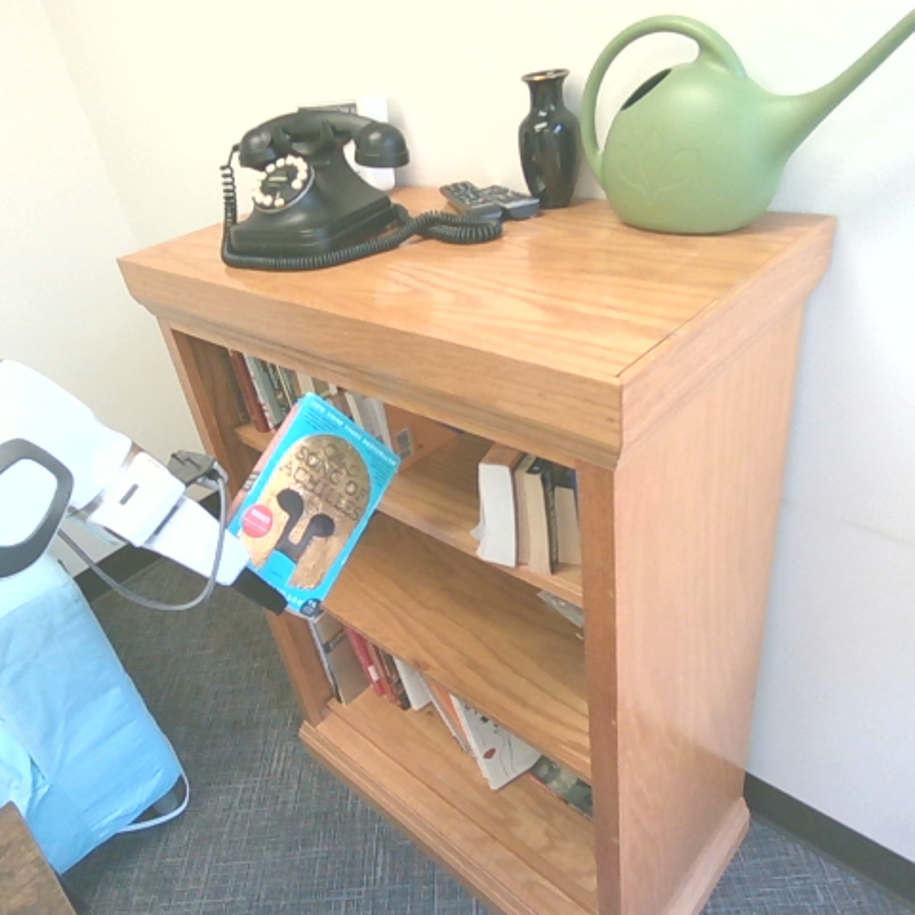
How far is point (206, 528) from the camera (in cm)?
62.9
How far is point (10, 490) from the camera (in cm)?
55.9
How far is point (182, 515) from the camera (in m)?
0.625
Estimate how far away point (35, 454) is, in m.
0.580
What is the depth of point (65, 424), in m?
0.610
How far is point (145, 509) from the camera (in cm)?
61.1
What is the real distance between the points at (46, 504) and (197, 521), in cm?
11.4
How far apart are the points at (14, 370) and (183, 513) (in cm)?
17.5
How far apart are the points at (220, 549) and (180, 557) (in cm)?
3.3
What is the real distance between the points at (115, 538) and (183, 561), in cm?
7.3
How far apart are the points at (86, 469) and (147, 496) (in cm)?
5.7
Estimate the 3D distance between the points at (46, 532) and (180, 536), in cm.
9.9
